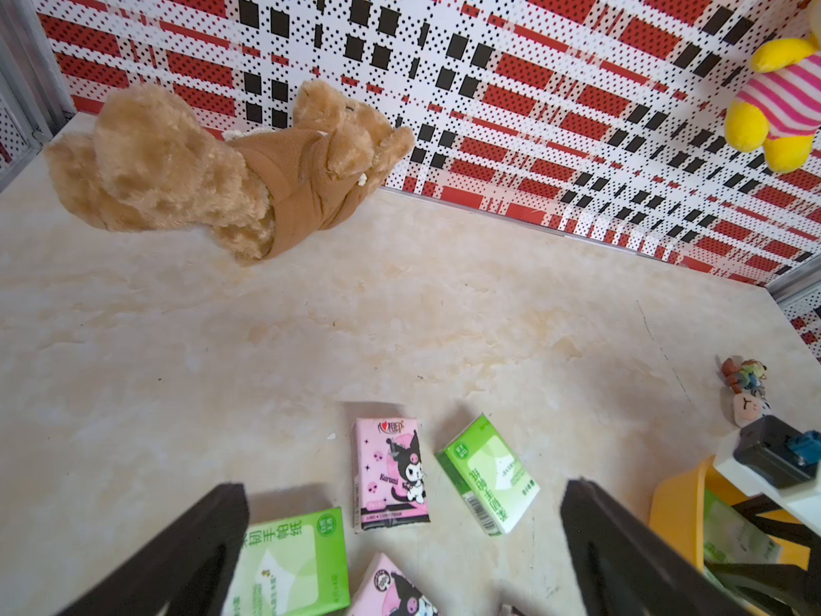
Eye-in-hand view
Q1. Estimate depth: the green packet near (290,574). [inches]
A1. 8.3 inches

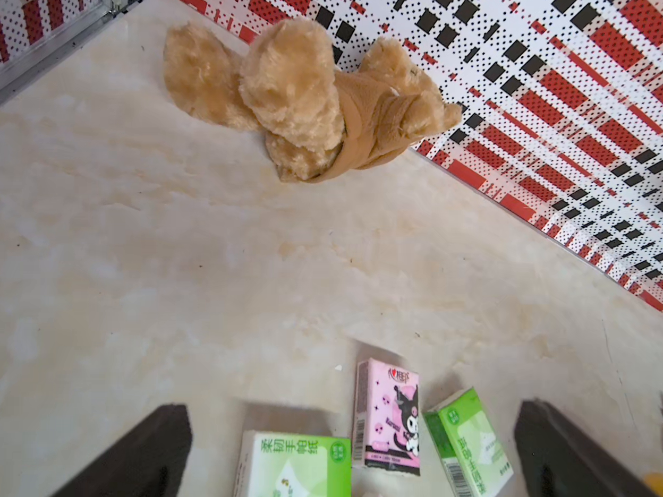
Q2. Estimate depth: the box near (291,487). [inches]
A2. 9.0 inches

